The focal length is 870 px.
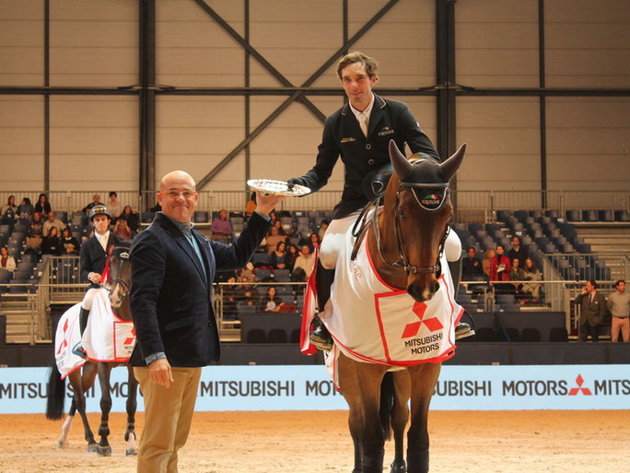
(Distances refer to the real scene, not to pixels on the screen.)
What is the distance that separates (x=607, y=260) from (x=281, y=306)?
9725mm

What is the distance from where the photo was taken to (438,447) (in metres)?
9.84

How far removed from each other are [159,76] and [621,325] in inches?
569

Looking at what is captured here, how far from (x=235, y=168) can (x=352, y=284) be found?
19581 mm

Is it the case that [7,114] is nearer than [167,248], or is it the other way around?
[167,248]

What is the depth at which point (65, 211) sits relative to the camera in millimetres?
23371

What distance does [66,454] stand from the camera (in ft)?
31.2

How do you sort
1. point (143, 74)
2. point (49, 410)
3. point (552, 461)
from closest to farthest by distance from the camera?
point (552, 461) → point (49, 410) → point (143, 74)

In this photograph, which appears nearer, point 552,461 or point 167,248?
point 167,248

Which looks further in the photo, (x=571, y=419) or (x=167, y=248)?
(x=571, y=419)

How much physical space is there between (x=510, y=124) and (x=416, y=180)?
21605mm

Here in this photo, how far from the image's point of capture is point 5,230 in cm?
2158

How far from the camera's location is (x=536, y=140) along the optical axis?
25456mm

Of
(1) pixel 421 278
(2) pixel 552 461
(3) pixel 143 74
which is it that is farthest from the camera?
(3) pixel 143 74

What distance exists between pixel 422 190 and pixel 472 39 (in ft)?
71.2

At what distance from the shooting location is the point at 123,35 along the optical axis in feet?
80.6

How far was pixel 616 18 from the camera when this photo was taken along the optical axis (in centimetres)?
2559

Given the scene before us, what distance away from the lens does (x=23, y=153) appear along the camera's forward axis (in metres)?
24.7

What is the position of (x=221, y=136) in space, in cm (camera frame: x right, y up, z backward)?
(-267, 284, -2486)

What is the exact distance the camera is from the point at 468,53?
82.6ft

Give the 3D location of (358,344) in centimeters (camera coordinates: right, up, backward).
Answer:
(27, -67, -545)

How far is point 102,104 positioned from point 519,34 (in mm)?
12164

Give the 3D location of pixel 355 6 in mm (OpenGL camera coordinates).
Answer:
(1149, 6576, -25006)
